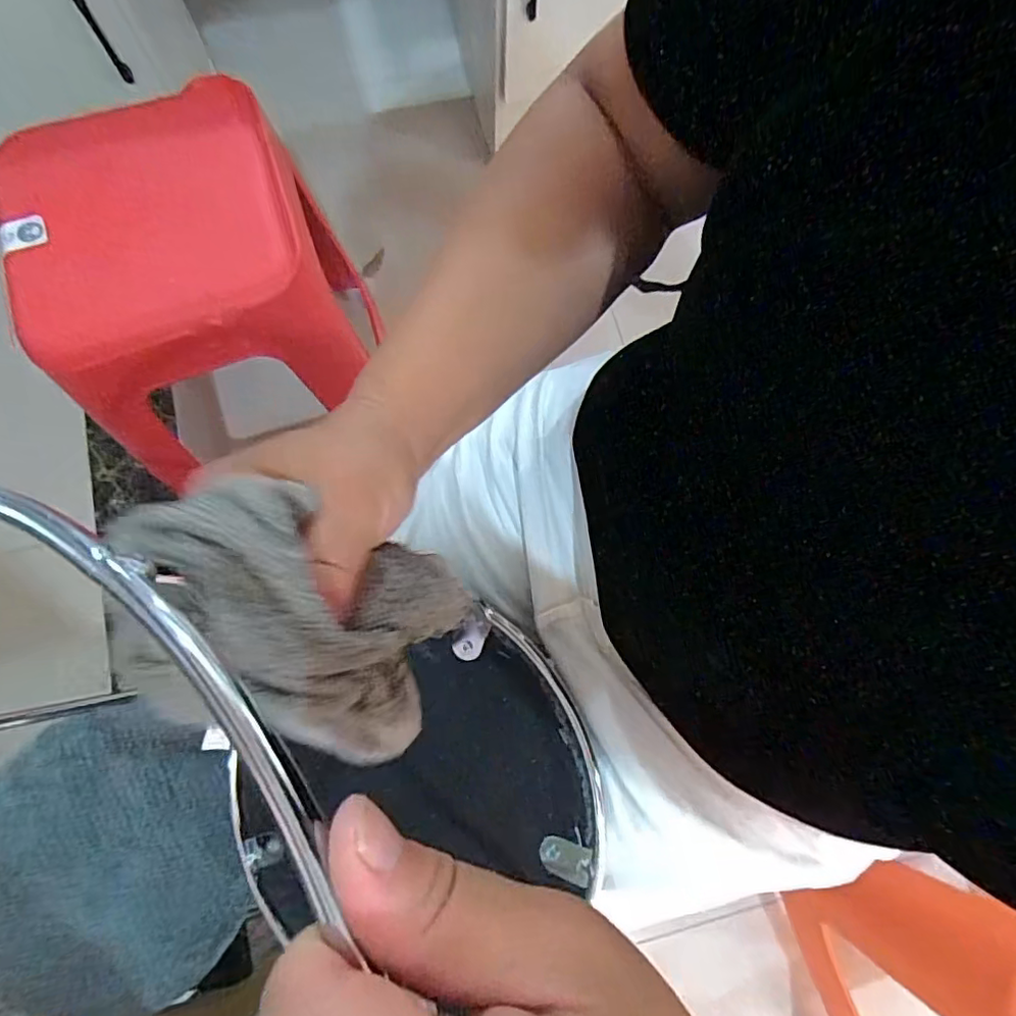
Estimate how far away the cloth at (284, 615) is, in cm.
20.1
